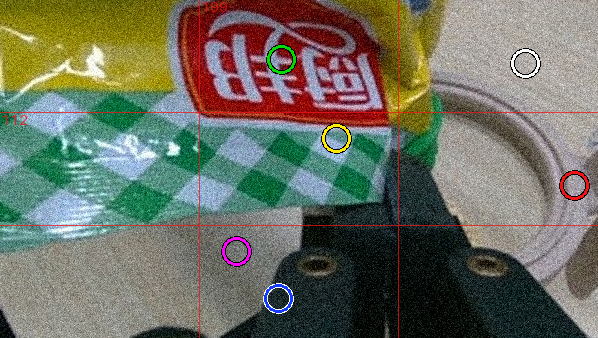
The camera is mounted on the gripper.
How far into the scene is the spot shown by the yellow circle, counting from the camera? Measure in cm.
8.9cm
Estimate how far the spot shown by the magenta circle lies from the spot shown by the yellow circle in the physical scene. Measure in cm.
14.2cm
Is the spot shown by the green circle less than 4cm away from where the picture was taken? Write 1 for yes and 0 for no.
0
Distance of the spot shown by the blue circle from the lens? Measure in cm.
6.7cm
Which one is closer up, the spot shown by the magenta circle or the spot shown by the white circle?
the spot shown by the magenta circle
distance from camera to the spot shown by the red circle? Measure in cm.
12.7cm
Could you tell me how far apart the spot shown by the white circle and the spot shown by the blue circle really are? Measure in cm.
29.9cm
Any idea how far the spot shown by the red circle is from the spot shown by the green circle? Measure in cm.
9.0cm
